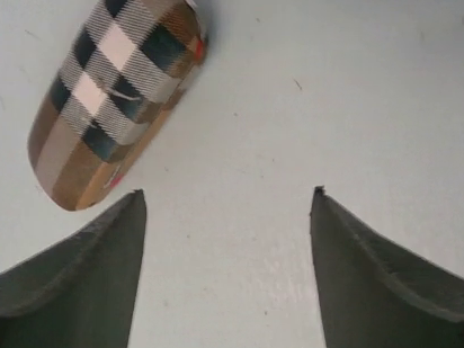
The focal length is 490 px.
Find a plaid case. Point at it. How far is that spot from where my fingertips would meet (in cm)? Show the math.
Where the fingertips would meet: pixel (226, 204), depth ≈ 14.9 cm
Plaid case: pixel (133, 61), depth ≈ 23.7 cm
Forward = object depth - fingertip depth = 23.7 - 14.9 = 8.8 cm
Right of the fingertips ≈ -4.6 cm
Down from the fingertips ≈ -6.0 cm
Distance = sqrt(forward^2 + right^2 + down^2) = sqrt(8.8^2 + (-4.6)^2 + (-6.0)^2) = 11.6 cm
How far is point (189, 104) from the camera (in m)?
0.27
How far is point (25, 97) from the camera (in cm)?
35.4
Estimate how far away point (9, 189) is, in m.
0.39
